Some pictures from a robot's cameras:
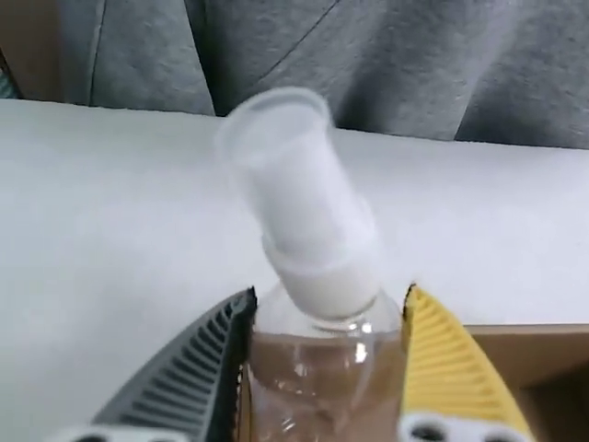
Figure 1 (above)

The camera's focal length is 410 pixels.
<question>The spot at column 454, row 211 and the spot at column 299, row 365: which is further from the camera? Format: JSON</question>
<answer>{"value": "spot at column 454, row 211"}</answer>
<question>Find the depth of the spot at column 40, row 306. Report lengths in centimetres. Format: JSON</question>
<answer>{"value_cm": 18.4}</answer>
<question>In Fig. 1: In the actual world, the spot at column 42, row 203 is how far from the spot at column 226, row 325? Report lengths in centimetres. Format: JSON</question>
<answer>{"value_cm": 16.4}</answer>
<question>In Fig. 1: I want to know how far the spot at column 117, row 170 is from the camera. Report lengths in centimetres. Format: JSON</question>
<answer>{"value_cm": 23.3}</answer>
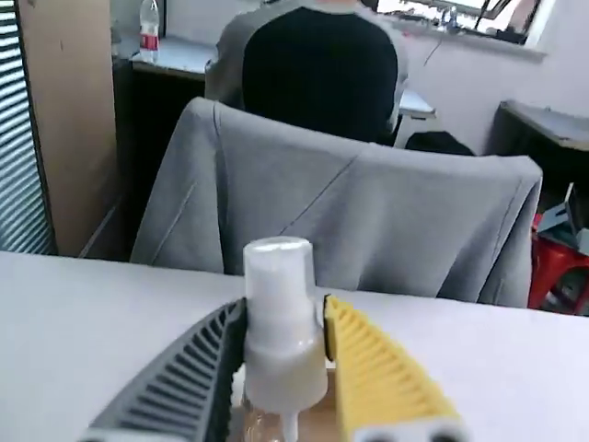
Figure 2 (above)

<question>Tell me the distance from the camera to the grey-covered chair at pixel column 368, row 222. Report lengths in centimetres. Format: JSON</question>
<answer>{"value_cm": 51.7}</answer>
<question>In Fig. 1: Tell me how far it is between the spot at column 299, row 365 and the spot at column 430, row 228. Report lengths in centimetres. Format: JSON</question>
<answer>{"value_cm": 14.2}</answer>
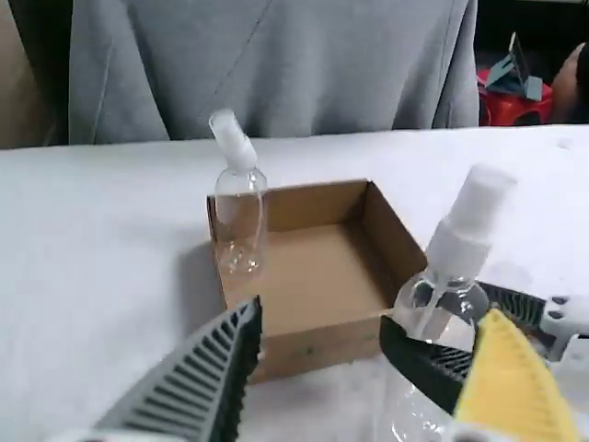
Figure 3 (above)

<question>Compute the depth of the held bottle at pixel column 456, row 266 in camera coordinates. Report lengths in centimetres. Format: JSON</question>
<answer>{"value_cm": 17.8}</answer>
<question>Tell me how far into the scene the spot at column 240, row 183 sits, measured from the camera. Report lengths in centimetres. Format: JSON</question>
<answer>{"value_cm": 31.0}</answer>
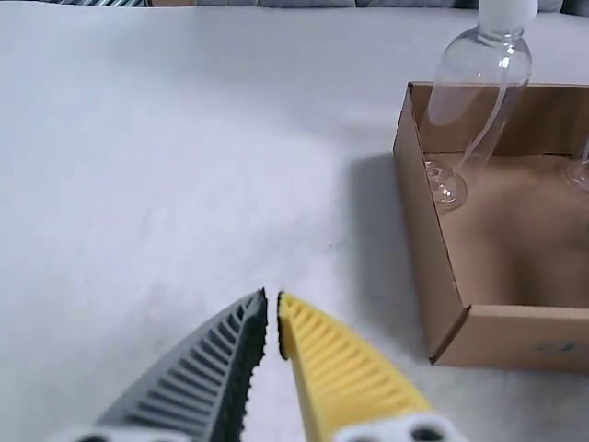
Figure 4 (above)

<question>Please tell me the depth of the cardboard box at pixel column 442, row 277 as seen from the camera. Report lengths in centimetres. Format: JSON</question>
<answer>{"value_cm": 18.2}</answer>
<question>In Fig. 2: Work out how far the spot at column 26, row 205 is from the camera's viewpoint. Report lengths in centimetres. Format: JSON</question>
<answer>{"value_cm": 81.3}</answer>
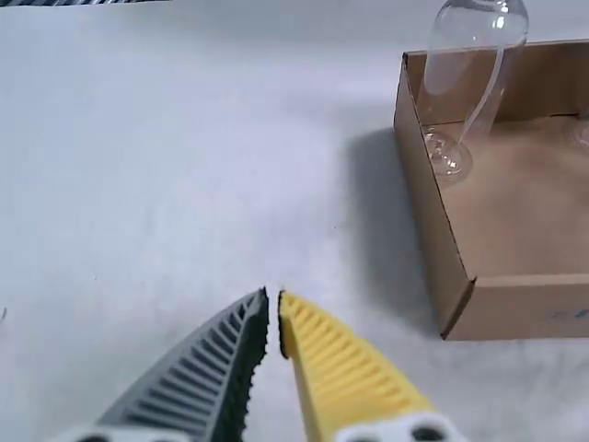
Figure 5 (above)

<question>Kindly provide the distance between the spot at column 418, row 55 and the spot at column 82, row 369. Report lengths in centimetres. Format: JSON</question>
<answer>{"value_cm": 24.3}</answer>
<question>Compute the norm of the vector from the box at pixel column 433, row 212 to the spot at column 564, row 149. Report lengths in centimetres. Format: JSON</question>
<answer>{"value_cm": 12.8}</answer>
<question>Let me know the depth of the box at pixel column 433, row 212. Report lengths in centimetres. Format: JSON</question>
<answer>{"value_cm": 19.8}</answer>
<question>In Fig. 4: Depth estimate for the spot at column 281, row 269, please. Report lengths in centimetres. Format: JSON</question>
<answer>{"value_cm": 23.3}</answer>
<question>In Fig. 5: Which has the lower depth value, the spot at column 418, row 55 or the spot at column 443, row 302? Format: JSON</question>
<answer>{"value": "spot at column 443, row 302"}</answer>
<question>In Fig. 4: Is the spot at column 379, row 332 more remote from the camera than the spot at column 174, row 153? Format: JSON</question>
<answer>{"value": false}</answer>
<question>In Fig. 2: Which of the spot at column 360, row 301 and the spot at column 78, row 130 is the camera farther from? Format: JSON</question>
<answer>{"value": "spot at column 78, row 130"}</answer>
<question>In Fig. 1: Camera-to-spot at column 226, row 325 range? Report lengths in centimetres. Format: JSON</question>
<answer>{"value_cm": 10.5}</answer>
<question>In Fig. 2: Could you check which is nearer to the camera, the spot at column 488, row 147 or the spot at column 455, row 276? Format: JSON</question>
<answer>{"value": "spot at column 455, row 276"}</answer>
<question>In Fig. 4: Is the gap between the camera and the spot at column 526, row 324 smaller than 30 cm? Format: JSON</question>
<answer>{"value": true}</answer>
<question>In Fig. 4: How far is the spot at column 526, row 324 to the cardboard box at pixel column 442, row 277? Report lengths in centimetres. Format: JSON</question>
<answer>{"value_cm": 3.6}</answer>
